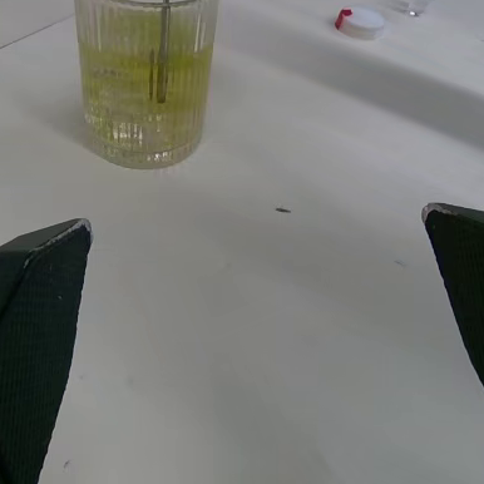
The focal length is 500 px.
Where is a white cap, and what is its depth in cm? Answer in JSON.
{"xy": [361, 23], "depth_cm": 41.3}
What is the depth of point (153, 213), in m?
0.258
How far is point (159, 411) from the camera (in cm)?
18.5
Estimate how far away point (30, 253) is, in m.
0.074
